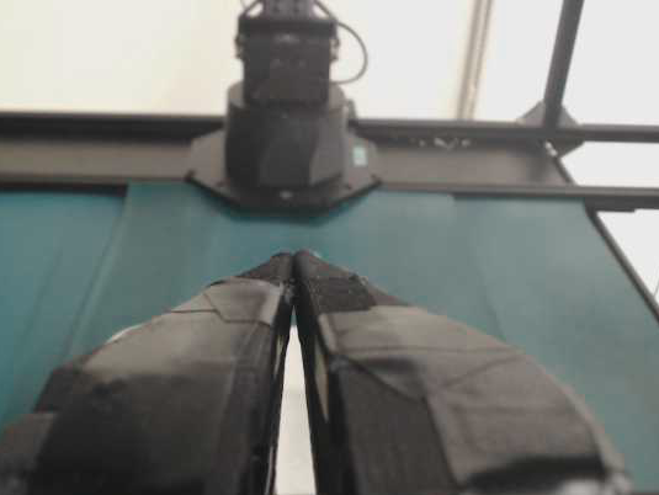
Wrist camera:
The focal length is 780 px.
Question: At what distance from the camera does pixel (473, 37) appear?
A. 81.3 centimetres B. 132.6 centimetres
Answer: B. 132.6 centimetres

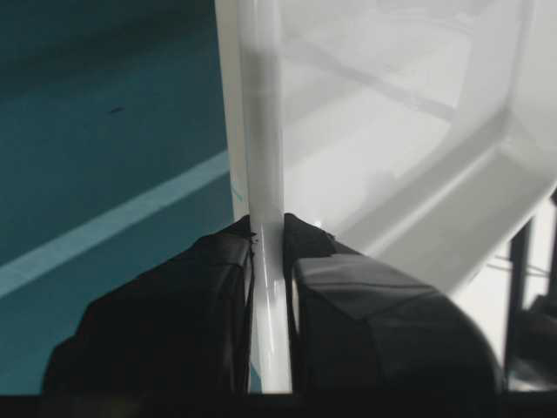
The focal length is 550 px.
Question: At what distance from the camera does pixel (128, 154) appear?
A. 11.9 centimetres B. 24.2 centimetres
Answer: B. 24.2 centimetres

